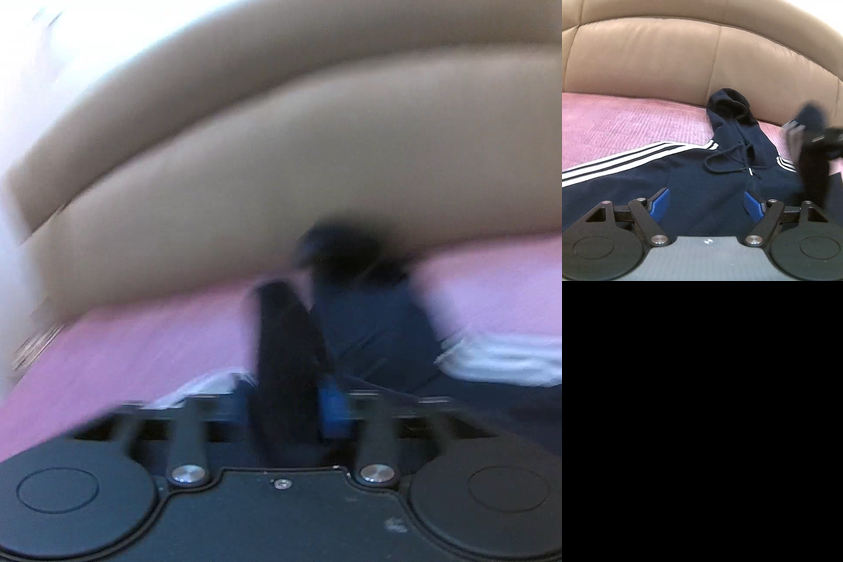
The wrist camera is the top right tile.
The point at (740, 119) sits 0.57 metres from the camera.
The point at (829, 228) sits 0.05 metres from the camera.
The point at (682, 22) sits 0.49 metres from the camera.
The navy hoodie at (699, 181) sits 0.33 metres from the camera.
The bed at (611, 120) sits 0.47 metres from the camera.
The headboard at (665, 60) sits 0.53 metres from the camera.
